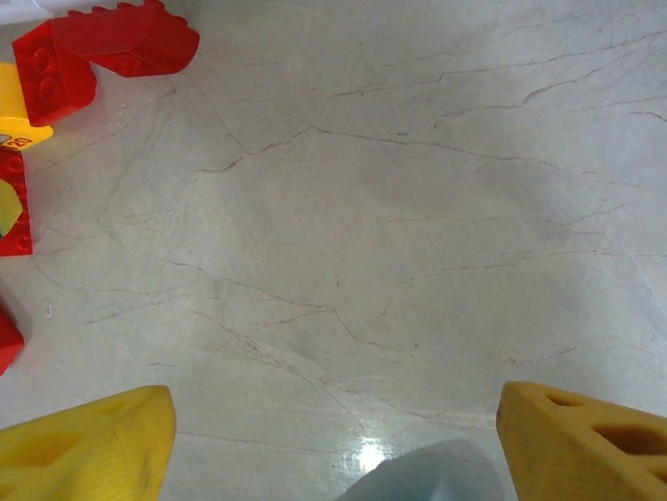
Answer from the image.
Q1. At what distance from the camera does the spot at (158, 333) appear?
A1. 9.0 inches

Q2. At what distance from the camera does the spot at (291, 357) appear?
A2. 7.9 inches

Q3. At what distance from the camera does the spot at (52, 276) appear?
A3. 10.0 inches

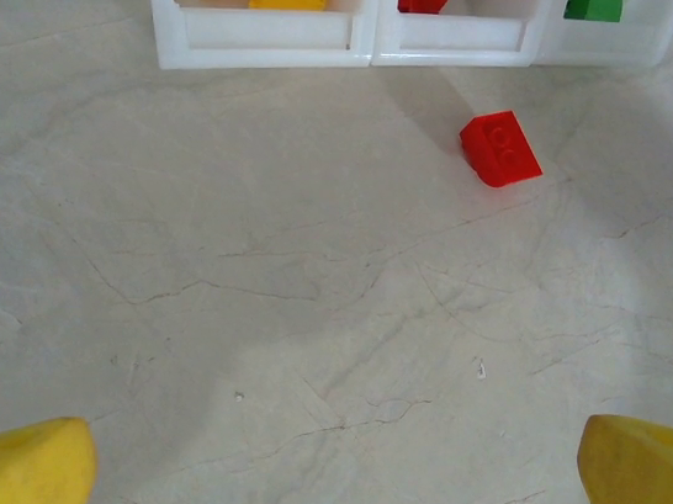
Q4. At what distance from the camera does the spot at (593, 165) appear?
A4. 14.0 inches

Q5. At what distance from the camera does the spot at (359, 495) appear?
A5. 9.2 inches

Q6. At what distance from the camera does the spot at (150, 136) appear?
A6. 10.4 inches

